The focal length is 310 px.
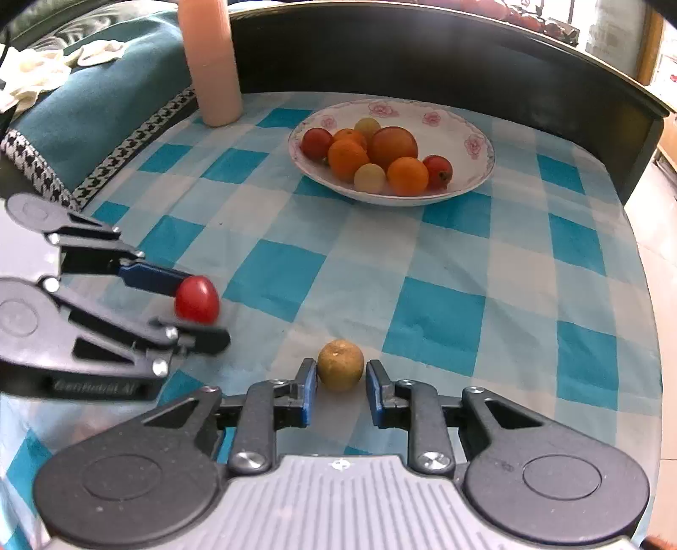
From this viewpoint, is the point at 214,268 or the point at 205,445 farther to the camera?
the point at 214,268

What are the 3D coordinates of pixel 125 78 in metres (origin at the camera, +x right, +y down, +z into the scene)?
(-0.266, -0.267, 0.251)

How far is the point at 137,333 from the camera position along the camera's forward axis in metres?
0.114

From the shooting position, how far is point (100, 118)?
0.803 ft

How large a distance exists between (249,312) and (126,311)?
0.104 metres

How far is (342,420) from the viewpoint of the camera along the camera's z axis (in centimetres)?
15.7

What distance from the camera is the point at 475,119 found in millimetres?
322

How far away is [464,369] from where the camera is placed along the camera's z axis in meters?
0.168

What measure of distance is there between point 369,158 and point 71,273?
0.760 feet

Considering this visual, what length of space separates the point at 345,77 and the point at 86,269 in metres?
0.386

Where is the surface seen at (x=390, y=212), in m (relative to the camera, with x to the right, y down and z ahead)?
(0.040, -0.065, 0.243)

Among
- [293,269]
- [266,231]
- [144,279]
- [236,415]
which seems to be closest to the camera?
[236,415]

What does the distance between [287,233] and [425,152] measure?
0.525ft

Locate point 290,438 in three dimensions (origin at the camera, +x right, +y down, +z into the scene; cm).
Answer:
(-2.6, 7.6, 15.3)

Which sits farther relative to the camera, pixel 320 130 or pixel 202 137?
pixel 202 137

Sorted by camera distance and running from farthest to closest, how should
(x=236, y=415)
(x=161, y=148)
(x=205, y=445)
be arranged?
1. (x=161, y=148)
2. (x=236, y=415)
3. (x=205, y=445)

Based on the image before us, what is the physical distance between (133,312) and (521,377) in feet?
0.876

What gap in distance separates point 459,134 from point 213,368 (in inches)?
11.84

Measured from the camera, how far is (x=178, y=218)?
253mm

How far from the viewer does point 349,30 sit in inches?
11.36

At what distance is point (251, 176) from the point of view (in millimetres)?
281

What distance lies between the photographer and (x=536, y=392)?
0.504 feet
